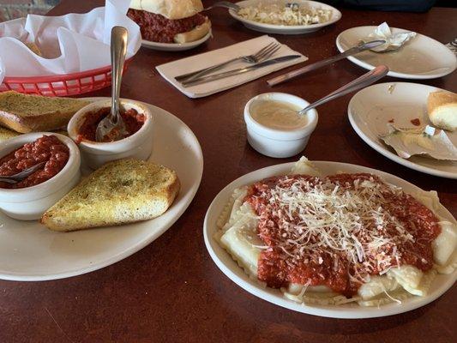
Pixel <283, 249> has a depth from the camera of 46.5 cm.
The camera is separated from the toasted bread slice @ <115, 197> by 49.9 cm.
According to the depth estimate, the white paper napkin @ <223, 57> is 73.3 cm from the camera.
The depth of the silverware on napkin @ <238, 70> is 71.4 cm.
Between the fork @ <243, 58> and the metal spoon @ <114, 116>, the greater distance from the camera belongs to the fork.
